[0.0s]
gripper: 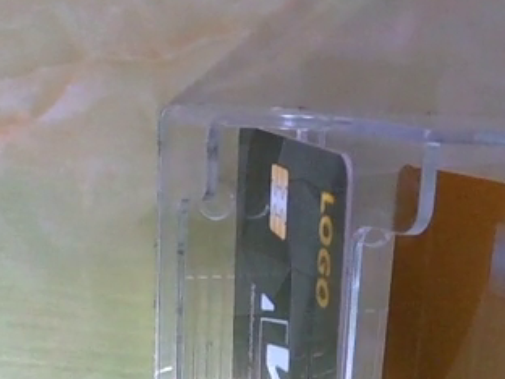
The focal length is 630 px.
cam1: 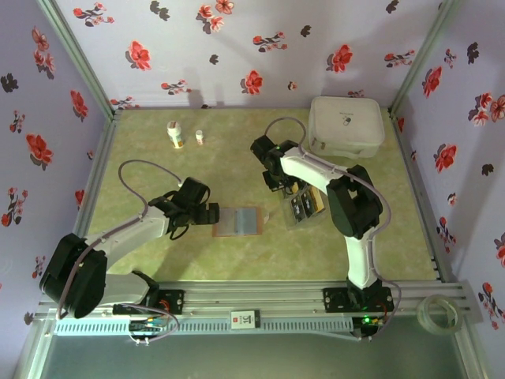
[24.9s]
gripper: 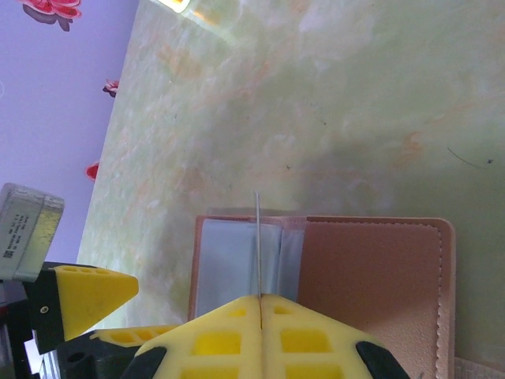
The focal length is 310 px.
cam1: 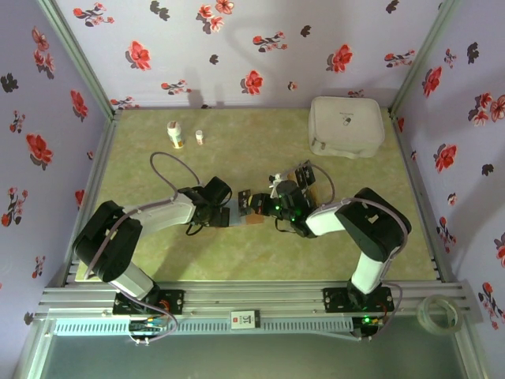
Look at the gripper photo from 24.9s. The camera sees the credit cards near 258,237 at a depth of 151 mm.
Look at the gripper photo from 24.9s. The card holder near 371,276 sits 115 mm from the camera.
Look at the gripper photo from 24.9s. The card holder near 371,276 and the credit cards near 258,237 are 56 mm apart.
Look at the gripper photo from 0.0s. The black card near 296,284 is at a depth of 86 mm.
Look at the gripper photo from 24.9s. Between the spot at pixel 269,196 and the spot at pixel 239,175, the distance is 35 mm.
